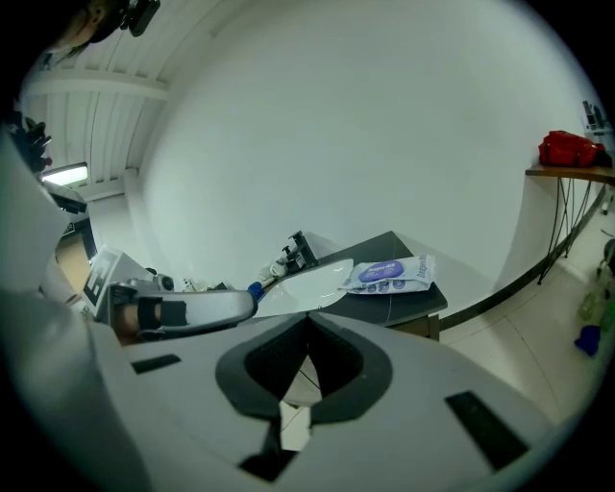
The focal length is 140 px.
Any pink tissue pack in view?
no
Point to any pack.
389,274
